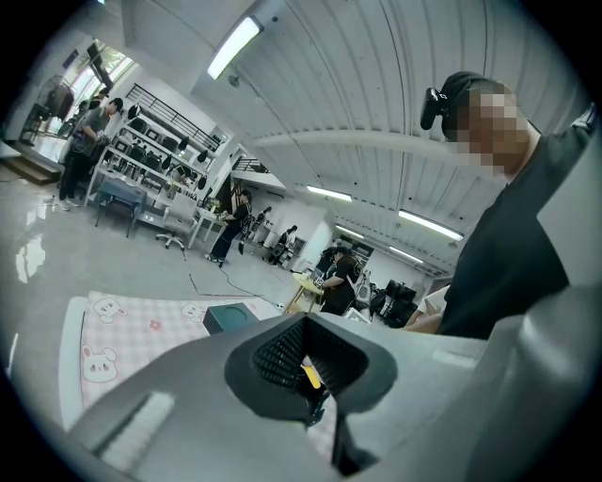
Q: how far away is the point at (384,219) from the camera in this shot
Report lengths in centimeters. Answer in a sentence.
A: In this image, the depth of the point at (384,219) is roughly 351.6 centimeters.
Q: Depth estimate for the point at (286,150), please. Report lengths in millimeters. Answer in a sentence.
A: The range from the camera to the point at (286,150) is 2877 millimeters.
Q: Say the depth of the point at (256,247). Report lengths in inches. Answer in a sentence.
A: In this image, the depth of the point at (256,247) is roughly 181.9 inches.
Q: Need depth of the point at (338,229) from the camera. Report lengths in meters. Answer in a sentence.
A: From the lens, the point at (338,229) is about 4.913 meters away.
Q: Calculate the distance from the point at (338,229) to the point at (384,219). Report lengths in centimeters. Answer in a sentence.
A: The straight-line distance between the point at (338,229) and the point at (384,219) is 169.8 centimeters.
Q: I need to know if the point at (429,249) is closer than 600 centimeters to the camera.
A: Yes.
